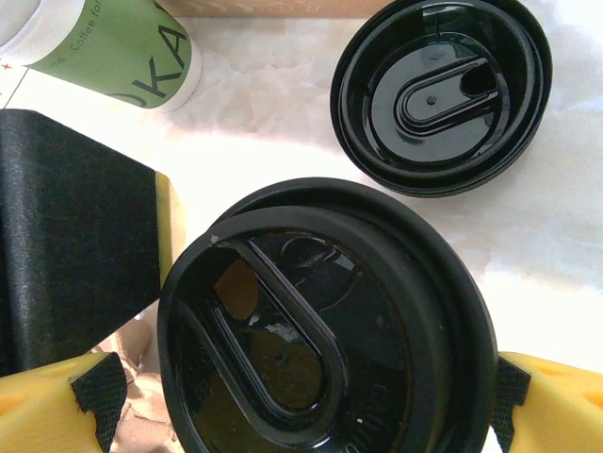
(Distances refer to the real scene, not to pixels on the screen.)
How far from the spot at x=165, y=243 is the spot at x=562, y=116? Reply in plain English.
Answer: I get 17.8 centimetres.
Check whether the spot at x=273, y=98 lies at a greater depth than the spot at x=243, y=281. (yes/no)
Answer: yes
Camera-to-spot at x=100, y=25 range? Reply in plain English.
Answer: Roughly 19.2 centimetres from the viewpoint.
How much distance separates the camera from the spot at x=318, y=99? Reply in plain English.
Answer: I'd say 22.4 centimetres.
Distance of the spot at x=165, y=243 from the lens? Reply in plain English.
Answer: I'd say 10.9 centimetres.
